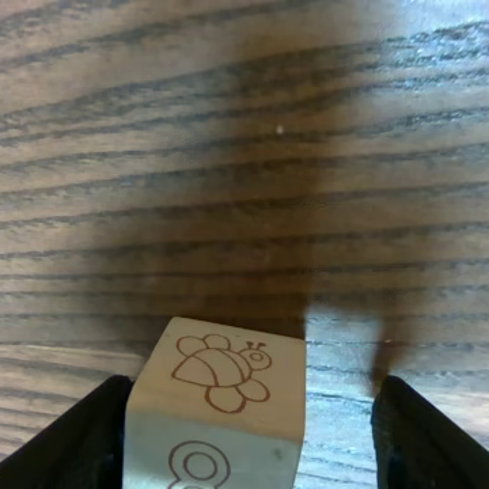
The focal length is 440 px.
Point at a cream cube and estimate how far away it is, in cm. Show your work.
Location: (216, 405)
Endpoints: (127, 402), (304, 409)
Size in the image = sqrt((304 - 127)**2 + (409 - 402)**2) = 177 px
Real size ~ 3.1 cm
Depth = focal length * real size / size in the image = 440 * 3.1 / 177 = 7.7 cm
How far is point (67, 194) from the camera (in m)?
0.097
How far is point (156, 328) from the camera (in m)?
0.104
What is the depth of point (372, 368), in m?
0.099
